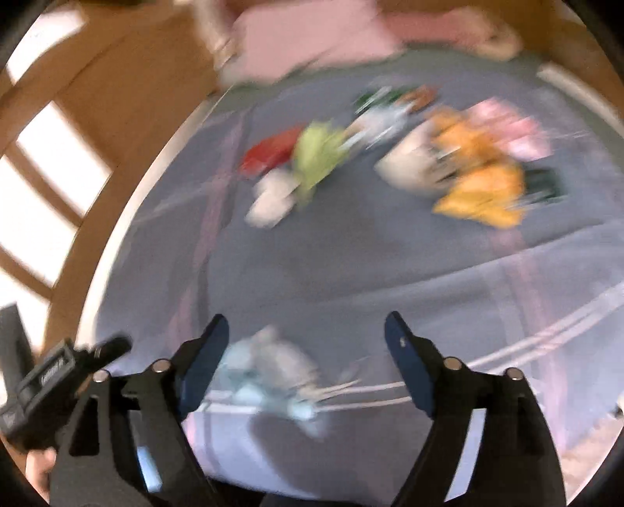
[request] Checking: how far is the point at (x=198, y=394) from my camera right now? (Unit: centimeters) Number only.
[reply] 7.1
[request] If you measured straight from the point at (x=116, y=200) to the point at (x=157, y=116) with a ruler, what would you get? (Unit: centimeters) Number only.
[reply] 25.0
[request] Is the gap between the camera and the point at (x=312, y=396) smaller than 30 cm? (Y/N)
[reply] Y.
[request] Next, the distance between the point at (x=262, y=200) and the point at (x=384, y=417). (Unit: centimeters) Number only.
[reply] 24.2
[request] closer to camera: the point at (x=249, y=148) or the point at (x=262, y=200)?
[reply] point at (x=262, y=200)
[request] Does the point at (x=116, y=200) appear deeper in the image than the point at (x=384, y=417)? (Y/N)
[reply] Y.
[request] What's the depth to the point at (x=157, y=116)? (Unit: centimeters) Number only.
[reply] 43.5
